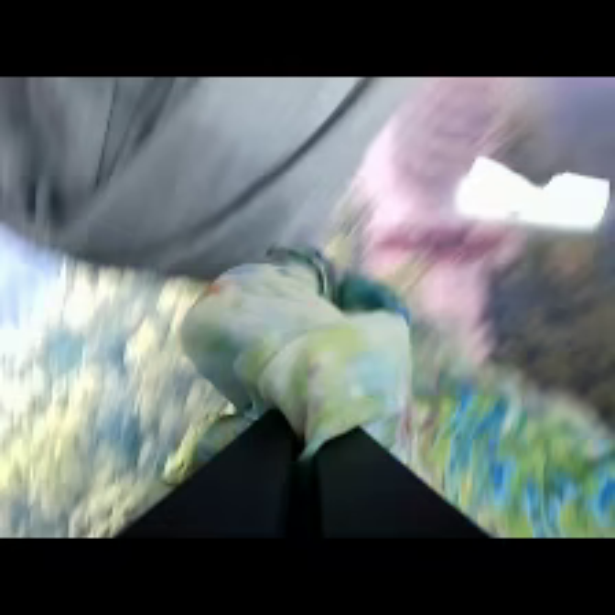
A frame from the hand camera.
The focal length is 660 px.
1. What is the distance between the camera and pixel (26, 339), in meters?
0.316 meters
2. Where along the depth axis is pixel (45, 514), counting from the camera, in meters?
0.325 meters
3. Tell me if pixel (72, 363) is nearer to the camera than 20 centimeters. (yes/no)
No
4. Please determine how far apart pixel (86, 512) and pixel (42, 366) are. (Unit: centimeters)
7.8 centimeters
